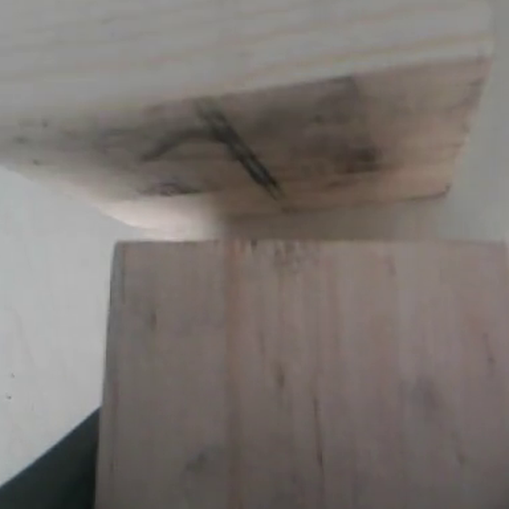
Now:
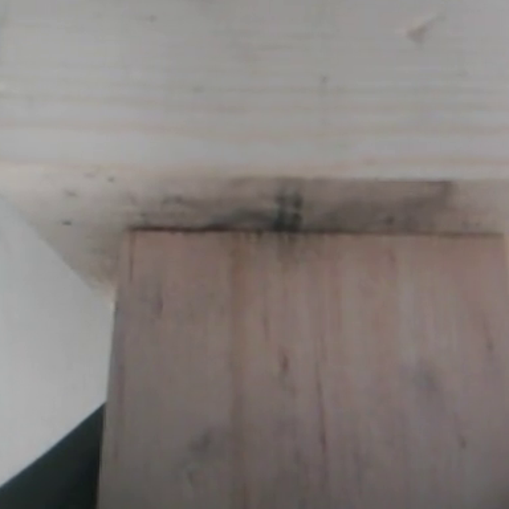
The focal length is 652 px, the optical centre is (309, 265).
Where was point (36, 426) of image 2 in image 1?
[58, 318]
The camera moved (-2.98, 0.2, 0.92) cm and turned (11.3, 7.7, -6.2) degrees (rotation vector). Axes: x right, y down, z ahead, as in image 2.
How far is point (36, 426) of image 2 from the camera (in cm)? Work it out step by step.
In image 1: (58, 318)
Lens distortion: small
Without the rotation = (58, 318) rotated by (-11.3, -7.7, 6.2) degrees = (-72, 423)
Disparity in x = -72 - 36 = -108 px
Pixels from centre = -72 - 309 = -381 px
Depth = (focal length * move right - pixels from centre * move ahead) / disparity = (652 * (-2.98) - (-381) * 0.92) / (-108) = (-1942.96 - (-350.52)) / (-108) = -1592.44 / (-108) = 14.7 cm
